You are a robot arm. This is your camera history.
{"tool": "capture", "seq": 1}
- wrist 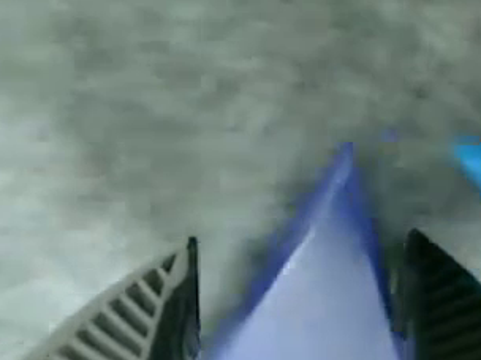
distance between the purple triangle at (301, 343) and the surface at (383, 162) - 3 cm
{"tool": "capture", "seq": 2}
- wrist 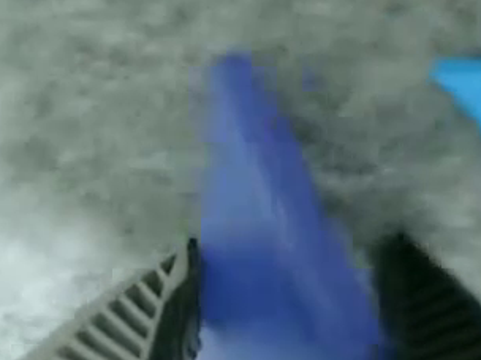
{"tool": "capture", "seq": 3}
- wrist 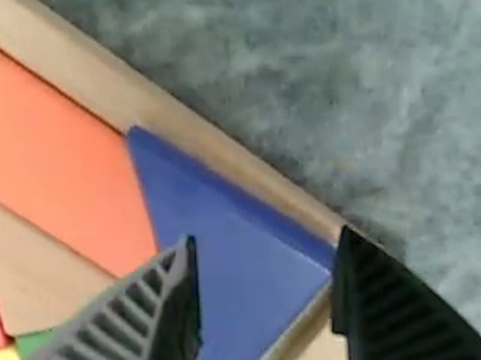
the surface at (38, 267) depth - 15 cm
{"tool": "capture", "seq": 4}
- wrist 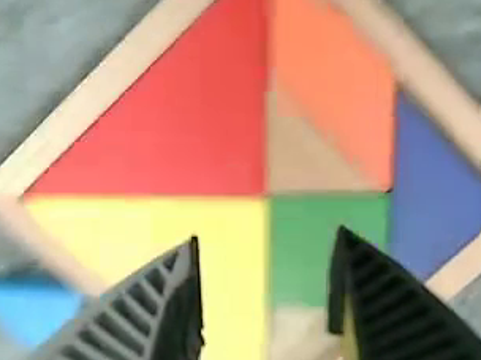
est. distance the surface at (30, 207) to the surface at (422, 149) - 11 cm
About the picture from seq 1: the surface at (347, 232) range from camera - 11 cm
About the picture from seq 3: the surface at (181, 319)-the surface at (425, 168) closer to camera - The surface at (181, 319)
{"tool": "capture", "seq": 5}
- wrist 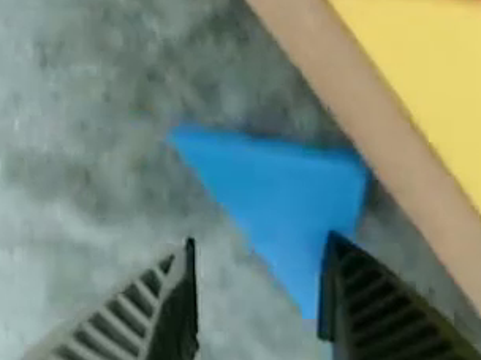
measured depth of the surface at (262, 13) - 10 cm
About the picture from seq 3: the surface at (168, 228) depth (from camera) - 14 cm
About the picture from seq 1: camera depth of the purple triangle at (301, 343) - 12 cm
